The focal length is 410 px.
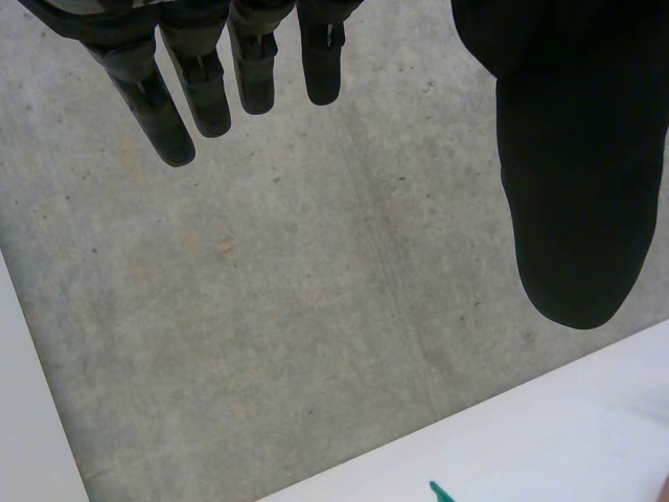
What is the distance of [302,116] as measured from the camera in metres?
0.70

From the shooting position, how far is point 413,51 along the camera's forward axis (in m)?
0.74

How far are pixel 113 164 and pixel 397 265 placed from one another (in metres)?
0.50

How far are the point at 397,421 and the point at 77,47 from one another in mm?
812

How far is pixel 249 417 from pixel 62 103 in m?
0.59

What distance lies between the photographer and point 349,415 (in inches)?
27.51

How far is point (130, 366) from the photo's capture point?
0.65 metres

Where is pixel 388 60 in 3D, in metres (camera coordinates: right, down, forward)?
(0.095, -0.348, 0.731)

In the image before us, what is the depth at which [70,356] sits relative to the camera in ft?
2.08

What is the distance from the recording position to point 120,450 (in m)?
0.64

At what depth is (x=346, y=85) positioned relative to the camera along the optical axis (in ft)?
2.35

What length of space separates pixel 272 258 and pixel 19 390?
0.39 m

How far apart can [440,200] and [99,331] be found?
609mm

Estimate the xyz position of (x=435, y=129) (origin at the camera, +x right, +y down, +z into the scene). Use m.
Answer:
(0.181, -0.227, 0.740)

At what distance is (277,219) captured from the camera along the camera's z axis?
691 millimetres

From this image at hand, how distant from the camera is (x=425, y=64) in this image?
0.74 meters

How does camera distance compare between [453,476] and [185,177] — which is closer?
[453,476]

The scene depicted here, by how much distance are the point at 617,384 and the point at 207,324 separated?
26.15 inches

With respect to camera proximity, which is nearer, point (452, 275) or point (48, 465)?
point (48, 465)

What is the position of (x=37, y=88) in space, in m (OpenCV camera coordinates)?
(-0.468, -0.261, 0.638)

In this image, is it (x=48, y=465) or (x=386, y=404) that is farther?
(x=386, y=404)
